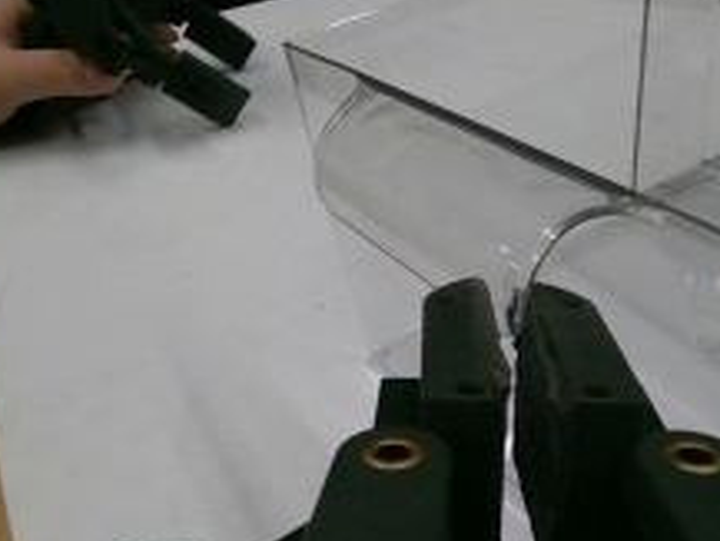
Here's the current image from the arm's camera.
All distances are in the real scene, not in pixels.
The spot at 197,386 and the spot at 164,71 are twenty centimetres apart.
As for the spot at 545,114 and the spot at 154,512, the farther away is the spot at 545,114.
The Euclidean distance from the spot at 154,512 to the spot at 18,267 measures sixteen centimetres.
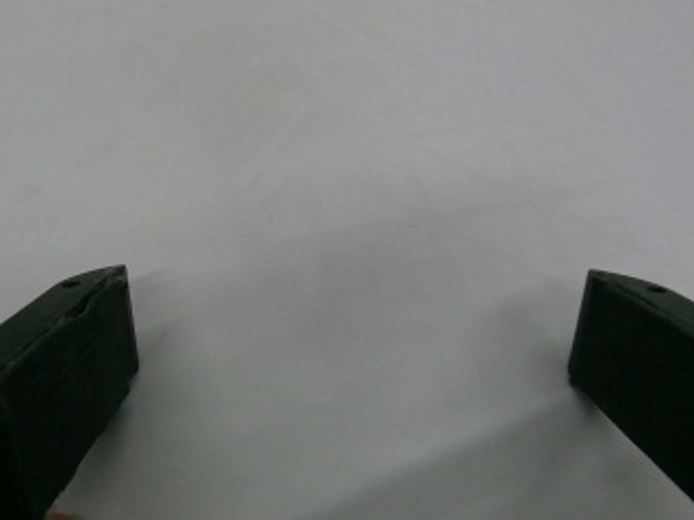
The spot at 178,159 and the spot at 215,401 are seven centimetres apart.
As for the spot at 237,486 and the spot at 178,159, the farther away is the spot at 178,159.
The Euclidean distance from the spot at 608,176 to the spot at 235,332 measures eleven centimetres.
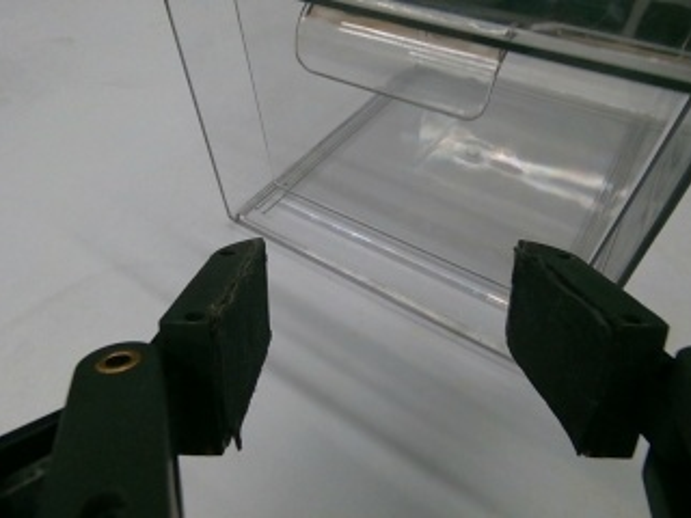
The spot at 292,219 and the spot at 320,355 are seven centimetres apart.
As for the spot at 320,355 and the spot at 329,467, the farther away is the spot at 320,355.
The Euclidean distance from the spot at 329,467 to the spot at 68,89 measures thirty centimetres.
